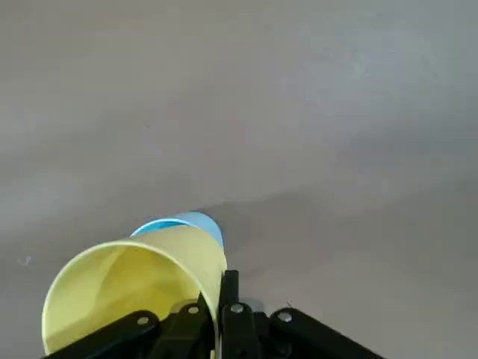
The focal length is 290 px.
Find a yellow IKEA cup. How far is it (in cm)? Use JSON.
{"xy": [153, 271], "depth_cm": 18.0}
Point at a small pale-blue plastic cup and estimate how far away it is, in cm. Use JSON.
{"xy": [198, 220], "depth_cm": 25.3}
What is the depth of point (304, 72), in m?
0.273
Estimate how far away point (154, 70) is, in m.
0.279
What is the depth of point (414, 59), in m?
0.268
